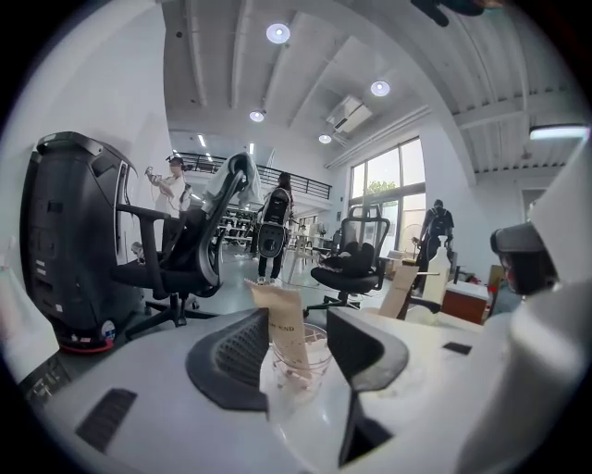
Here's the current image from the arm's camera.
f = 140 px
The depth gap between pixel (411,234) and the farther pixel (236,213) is 2.12 m.
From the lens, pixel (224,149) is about 5.29 m away.
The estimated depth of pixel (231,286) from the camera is 1.61 m.
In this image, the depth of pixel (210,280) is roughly 0.59 m.
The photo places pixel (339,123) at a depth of 3.55 m.
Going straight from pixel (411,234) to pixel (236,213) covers 6.03 m.
